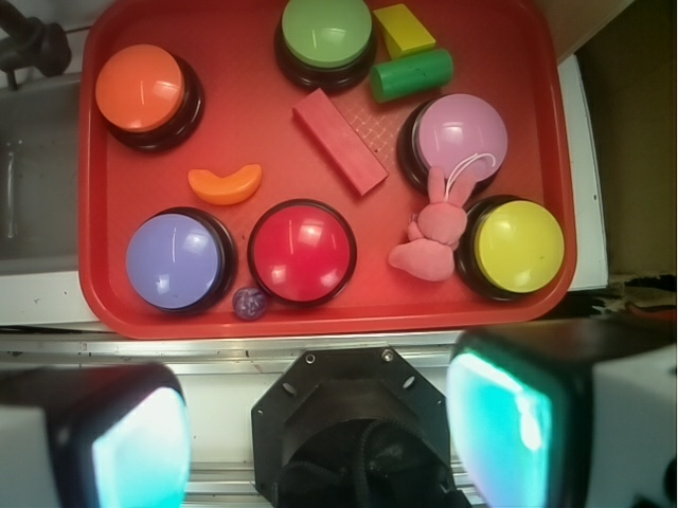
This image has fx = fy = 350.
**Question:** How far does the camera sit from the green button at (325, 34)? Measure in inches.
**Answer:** 10.5 in

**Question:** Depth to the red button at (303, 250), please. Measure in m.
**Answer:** 0.259 m

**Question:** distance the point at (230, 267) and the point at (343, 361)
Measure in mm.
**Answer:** 116 mm

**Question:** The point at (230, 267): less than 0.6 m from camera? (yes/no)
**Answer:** yes

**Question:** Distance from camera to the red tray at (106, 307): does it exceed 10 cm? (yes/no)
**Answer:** yes

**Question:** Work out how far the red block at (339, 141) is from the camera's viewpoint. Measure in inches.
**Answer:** 10.9 in

